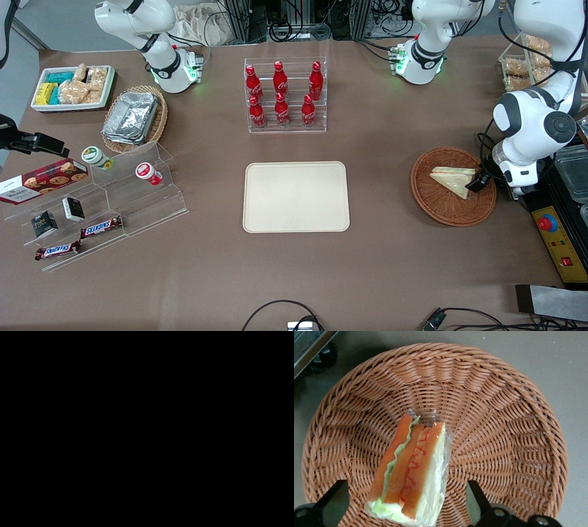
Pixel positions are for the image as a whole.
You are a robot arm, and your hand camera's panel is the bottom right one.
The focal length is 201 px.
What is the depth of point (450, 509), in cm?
27.2
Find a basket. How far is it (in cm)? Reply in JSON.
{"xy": [505, 427], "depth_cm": 25.2}
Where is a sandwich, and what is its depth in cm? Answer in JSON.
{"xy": [411, 474], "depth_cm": 16.3}
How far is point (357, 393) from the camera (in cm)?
22.2
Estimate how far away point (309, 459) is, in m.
0.221
